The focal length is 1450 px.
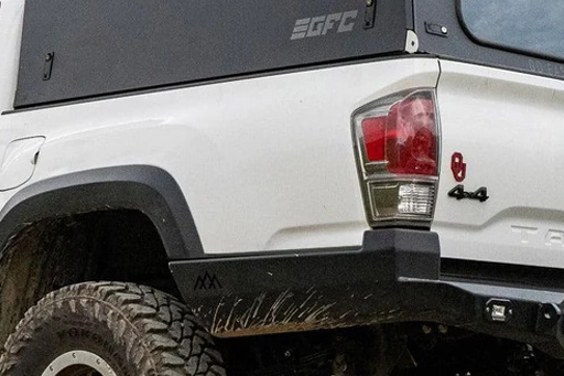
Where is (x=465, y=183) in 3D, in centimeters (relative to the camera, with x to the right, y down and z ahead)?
(54, -1, 436)

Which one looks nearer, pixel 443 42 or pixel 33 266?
pixel 443 42

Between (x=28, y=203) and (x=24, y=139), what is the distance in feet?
1.01

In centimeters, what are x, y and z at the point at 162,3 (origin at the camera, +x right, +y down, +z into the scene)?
(-42, -64, 505)

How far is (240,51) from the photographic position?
4.72 metres

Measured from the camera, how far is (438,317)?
429 cm

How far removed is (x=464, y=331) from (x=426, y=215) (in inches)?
25.9

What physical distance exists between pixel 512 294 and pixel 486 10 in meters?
0.95

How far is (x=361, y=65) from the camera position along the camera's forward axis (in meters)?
4.37

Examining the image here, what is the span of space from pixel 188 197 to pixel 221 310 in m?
0.37

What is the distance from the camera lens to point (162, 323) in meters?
4.68

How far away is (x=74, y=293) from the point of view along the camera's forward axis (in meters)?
4.89

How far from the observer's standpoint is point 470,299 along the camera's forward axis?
427cm

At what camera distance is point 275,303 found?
446 centimetres

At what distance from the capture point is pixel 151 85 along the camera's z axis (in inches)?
194

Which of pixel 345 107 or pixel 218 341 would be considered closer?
pixel 345 107

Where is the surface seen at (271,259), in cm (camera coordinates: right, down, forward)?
(-3, 22, 443)

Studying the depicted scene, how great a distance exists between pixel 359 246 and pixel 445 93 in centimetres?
52

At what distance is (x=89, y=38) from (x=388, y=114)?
1.43m

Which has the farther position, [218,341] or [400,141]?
[218,341]

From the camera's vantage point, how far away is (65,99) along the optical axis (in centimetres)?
520
